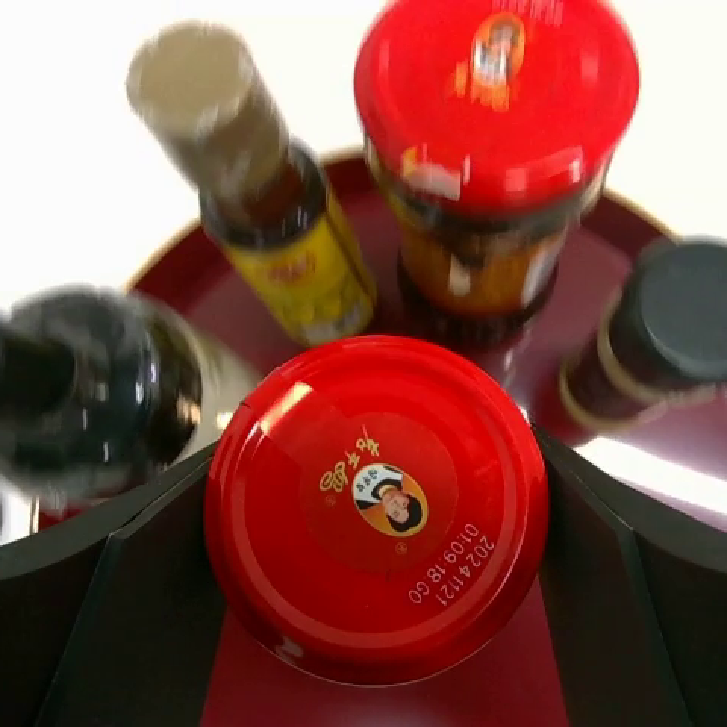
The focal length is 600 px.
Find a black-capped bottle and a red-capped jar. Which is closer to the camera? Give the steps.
Black-capped bottle: at (85, 393), depth ≈ 14.4 cm
Red-capped jar: at (377, 503), depth ≈ 11.1 cm
Compare the depths: 11.1 < 14.4
Answer: red-capped jar
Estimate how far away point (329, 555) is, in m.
0.109
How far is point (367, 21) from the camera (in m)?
0.306
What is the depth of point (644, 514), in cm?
8.9
